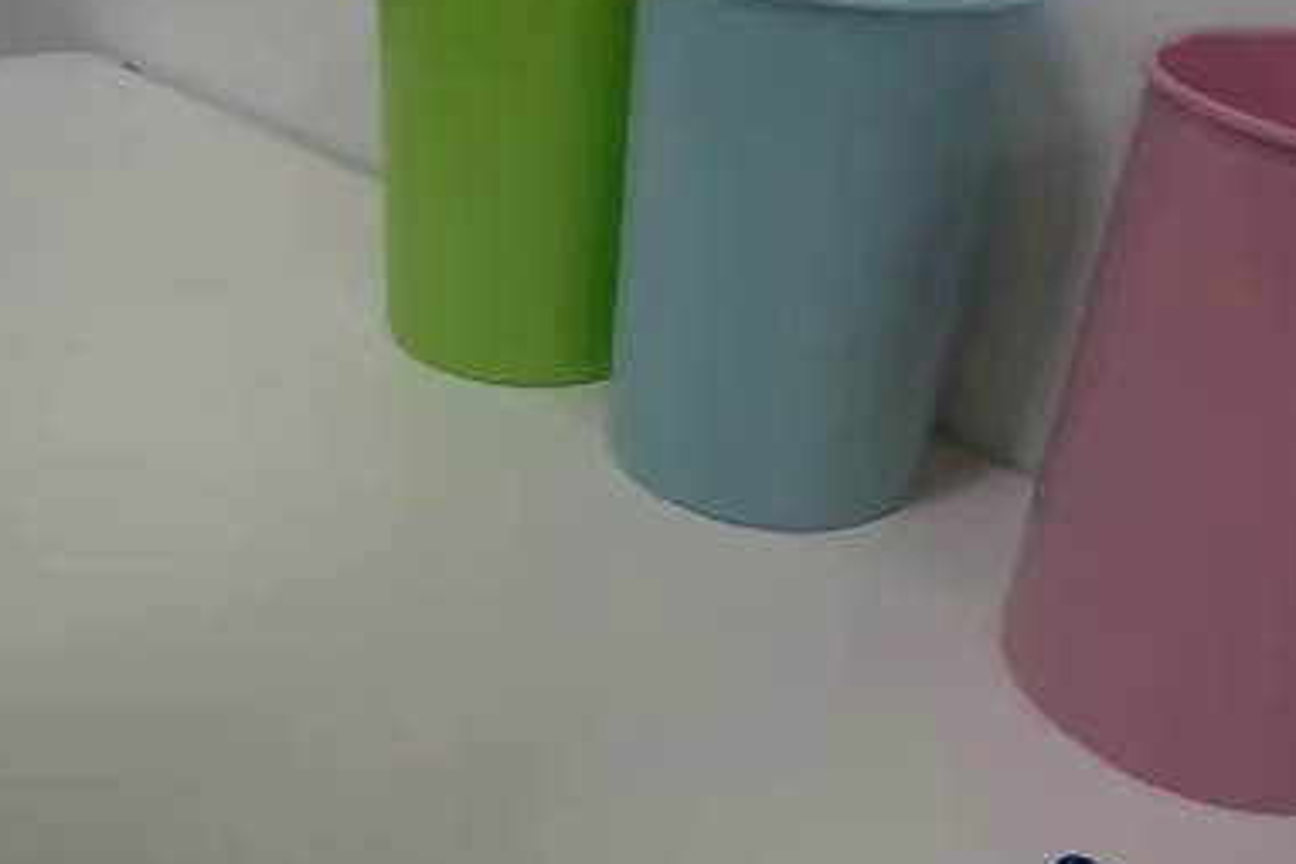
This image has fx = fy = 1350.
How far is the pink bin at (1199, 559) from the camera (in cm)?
45.8
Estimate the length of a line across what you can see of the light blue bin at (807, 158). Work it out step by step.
Physical span ≈ 14.3 cm
Edges: (624, 214), (974, 234)
Span in the image = √((974 − 624)² + (234 − 214)²) = 351 px
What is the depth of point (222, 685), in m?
0.482
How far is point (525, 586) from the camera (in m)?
0.541
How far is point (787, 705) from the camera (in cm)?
48.9
